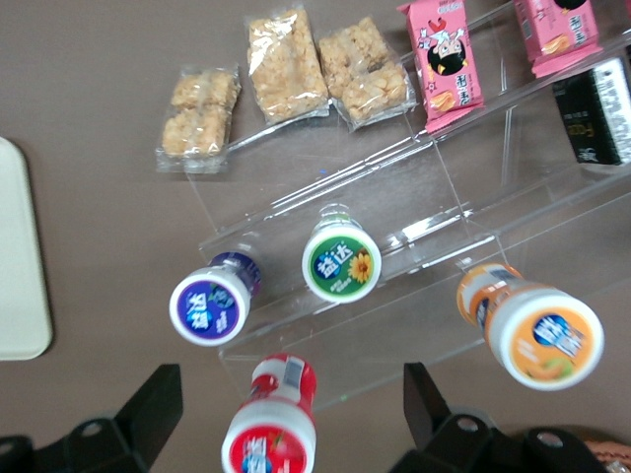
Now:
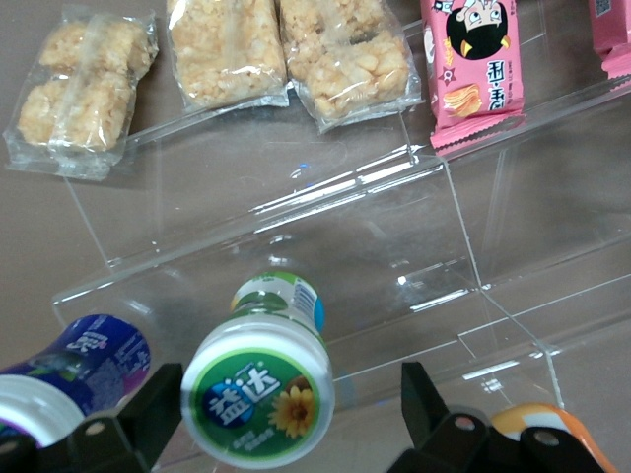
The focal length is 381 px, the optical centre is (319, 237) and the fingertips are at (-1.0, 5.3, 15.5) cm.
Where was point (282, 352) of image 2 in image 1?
[353, 235]
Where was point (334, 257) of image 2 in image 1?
[370, 205]
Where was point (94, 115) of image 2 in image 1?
[210, 133]
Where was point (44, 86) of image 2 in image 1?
[175, 118]
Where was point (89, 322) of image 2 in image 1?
[226, 254]
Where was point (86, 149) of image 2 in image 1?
[208, 154]
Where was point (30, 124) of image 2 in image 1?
[169, 142]
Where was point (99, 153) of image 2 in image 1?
[215, 156]
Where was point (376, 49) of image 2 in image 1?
[385, 74]
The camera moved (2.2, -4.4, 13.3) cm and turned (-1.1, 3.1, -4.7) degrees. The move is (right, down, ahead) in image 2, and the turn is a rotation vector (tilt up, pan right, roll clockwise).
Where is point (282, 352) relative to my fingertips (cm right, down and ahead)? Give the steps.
In image 1: (353, 235)
Lens distortion: small
Without the rotation = (353, 235) rotated by (1.1, -3.1, 4.7) degrees = (333, 230)
Parallax in y = 230 − 352 = -122 px
Pixels from centre = 230 − 237 = -7 px
Depth = (focal length × move down − pixels from centre × move ahead) / parallax = (381 × (-4.4) − (-7) × 13.3) / (-122) = (-1676.4 − (-93.1)) / (-122) = -1583.3 / (-122) = 13.0 cm
Right of the camera = (x − centre x) × depth / focal length = (282 − 319) × 13.0 / 381 = -1.3 cm
Down from the camera = (y − centre y) × depth / focal length = (352 − 237) × 13.0 / 381 = 3.9 cm
From the fingertips = (right, down, depth) − fingertips = (-1.3, 3.9, 13.0) − (-1.0, 5.3, 15.5) = (-0.3, -1.4, -2.5) cm
Would the fingertips close on that exact spot? maybe
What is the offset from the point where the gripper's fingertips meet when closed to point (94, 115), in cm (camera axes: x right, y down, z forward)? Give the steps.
In image 1: (210, 133)
Lens distortion: small
Without the rotation = (210, 133) rotated by (1.1, -3.1, 4.7) degrees = (196, 114)
Parallax in x = 196 − 94 = 102 px
Pixels from centre = 196 − 319 = -123 px
Depth = (focal length × move right − pixels from centre × move ahead) / parallax = (381 × 2.2 − (-123) × 13.3) / 102 = (838.2 − (-1635.9)) / 102 = 2474.1 / 102 = 24.3 cm
Right of the camera ≈ -14.6 cm
Down from the camera ≈ -7.8 cm
From the fingertips = (right, down, depth) − fingertips = (-14.6, -7.8, 24.3) − (-1.0, 5.3, 15.5) = (-13.6, -13.1, 8.8) cm
Would the fingertips close on that exact spot? no
